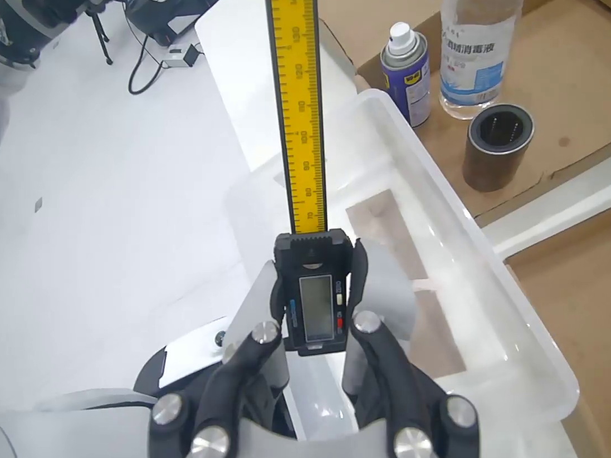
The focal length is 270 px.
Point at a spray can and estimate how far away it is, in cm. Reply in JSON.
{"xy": [405, 80], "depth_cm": 25.1}
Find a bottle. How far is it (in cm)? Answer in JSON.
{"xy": [478, 51], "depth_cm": 21.2}
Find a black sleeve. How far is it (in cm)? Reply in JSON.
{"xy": [496, 148], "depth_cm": 21.6}
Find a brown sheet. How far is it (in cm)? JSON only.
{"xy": [390, 225], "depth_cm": 31.2}
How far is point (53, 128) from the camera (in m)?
2.473
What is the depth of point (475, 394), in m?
0.249
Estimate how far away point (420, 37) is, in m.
0.231
